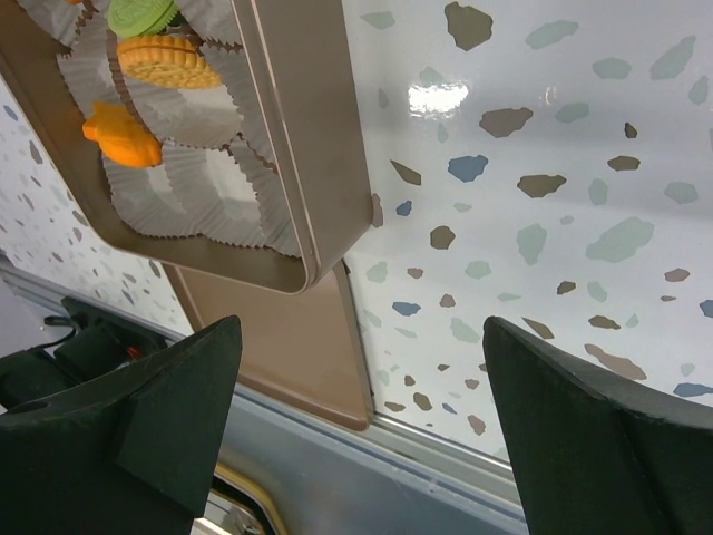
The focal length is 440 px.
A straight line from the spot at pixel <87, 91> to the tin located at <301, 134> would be 179 millimeters long.
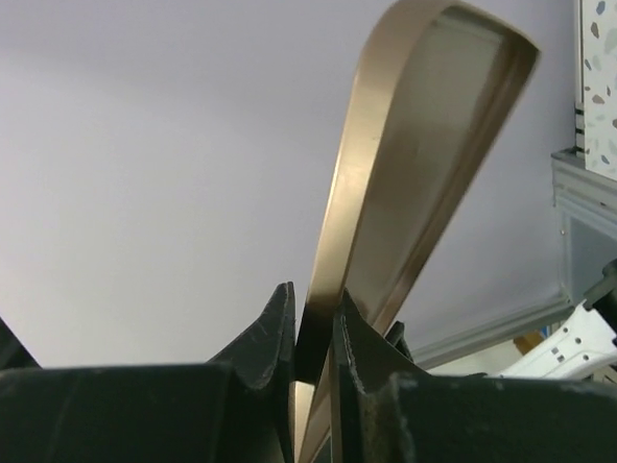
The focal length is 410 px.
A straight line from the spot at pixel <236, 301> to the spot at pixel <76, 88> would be 379 millimeters long.
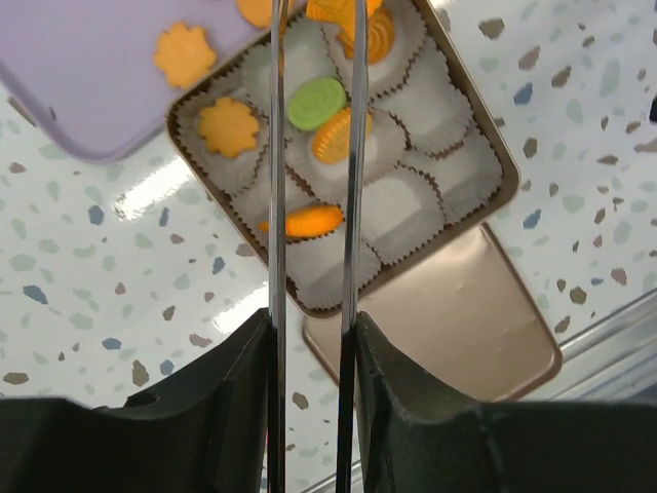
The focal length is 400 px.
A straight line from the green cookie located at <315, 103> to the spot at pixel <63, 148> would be 190 millimeters long.
